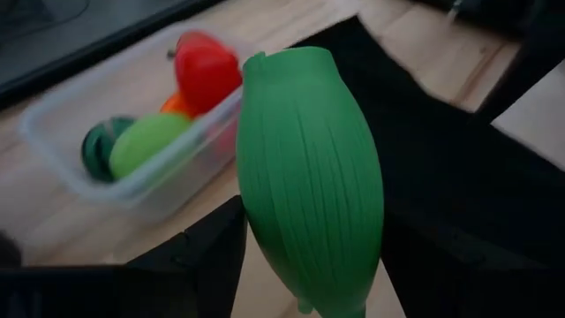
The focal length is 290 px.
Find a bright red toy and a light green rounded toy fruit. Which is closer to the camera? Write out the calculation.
Bright red toy: pixel (206, 68), depth ≈ 23.8 cm
Light green rounded toy fruit: pixel (145, 140), depth ≈ 19.9 cm
Compare the depths: 19.9 < 23.8
Closer to the camera: light green rounded toy fruit
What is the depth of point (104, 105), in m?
0.27
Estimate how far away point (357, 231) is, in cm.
8.4
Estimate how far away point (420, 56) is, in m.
0.39
